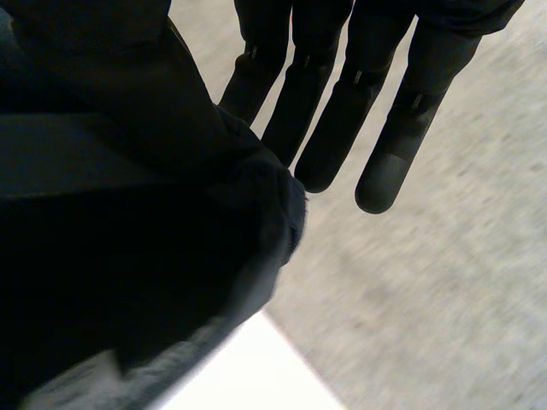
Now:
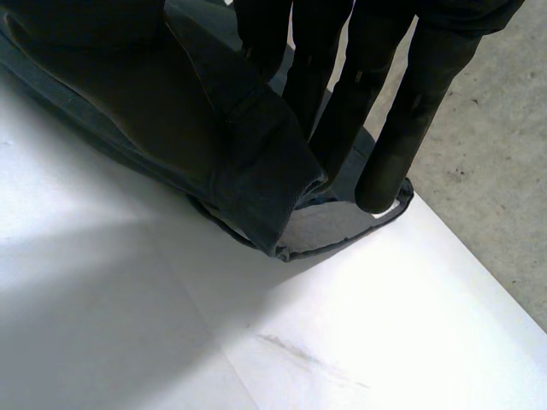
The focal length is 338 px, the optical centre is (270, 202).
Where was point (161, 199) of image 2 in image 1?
out of view
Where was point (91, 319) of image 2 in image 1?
out of view
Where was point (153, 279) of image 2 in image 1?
out of view
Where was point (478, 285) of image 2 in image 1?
[269, 364]
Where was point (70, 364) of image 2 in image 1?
out of view
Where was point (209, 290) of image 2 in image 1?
out of view
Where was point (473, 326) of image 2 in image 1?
out of view
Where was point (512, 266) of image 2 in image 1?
[308, 336]
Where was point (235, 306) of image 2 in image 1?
out of view
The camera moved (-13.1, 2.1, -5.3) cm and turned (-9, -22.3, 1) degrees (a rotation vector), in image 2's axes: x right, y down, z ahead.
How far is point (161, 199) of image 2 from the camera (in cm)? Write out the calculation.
Same point in image 1: out of view, so can't triangulate
Estimated depth ≈ 29.1 cm
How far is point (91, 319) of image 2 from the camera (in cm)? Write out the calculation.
Same point in image 1: out of view, so can't triangulate
Estimated depth ≈ 20.8 cm
